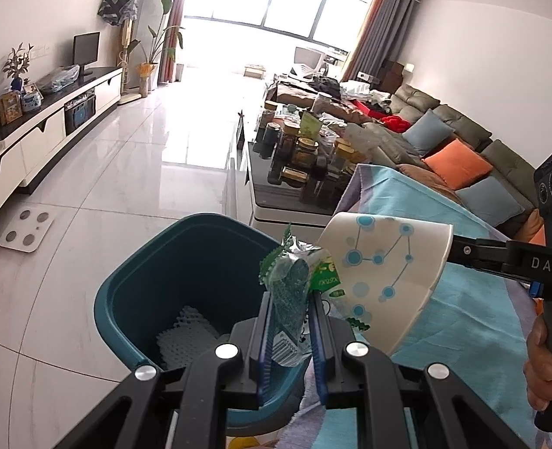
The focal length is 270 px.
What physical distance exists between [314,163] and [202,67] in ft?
12.70

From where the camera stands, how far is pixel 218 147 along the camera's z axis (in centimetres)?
189.1

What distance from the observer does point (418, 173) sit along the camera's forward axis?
5.029 ft

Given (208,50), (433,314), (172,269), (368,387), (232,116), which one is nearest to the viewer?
(368,387)

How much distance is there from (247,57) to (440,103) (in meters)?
3.12

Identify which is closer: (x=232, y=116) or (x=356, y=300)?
(x=356, y=300)

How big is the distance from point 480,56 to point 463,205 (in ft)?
5.76

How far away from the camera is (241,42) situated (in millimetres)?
3675

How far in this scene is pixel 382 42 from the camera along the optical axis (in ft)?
8.99

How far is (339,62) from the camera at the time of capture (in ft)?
11.40

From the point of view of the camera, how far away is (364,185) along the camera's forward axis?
380 millimetres

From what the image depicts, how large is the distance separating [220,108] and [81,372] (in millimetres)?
2631

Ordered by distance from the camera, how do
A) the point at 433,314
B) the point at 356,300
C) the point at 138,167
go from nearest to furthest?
the point at 356,300, the point at 433,314, the point at 138,167

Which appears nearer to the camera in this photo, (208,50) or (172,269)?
(172,269)

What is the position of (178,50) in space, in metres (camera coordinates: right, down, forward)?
(-1.222, -2.130, 2.627)

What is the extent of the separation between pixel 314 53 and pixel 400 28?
1289 mm

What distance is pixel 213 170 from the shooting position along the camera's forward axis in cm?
163.7

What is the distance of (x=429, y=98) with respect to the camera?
217.1cm

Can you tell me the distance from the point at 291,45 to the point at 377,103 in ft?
7.63

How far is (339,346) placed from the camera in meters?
0.08

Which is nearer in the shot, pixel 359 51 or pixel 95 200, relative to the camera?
pixel 95 200

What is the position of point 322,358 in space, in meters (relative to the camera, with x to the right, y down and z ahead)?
(0.015, 0.042, 0.077)

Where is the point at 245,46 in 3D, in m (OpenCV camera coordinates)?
(-0.550, -2.938, 3.725)
